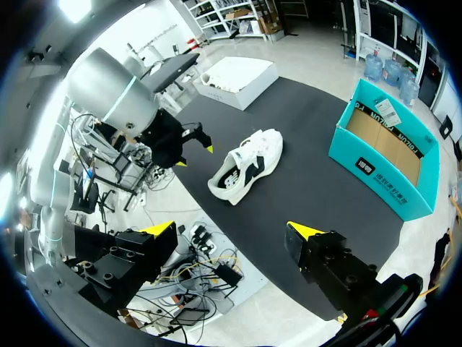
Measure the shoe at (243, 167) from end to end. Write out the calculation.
Physical span ~ 28.4 cm
Edges: (213, 195), (281, 134)
Apparent span = sqrt((281 - 213)**2 + (195 - 134)**2) = 91 px
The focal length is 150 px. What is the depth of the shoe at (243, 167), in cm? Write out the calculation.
Depth = focal length * physical span / apparent span = 150 * 28.4 / 91 = 46.8 cm
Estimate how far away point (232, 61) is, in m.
0.723
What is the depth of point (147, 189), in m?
1.824
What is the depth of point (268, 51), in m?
2.223
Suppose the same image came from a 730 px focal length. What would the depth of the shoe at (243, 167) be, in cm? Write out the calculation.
Depth = focal length * physical span / apparent span = 730 * 28.4 / 91 = 227.8 cm
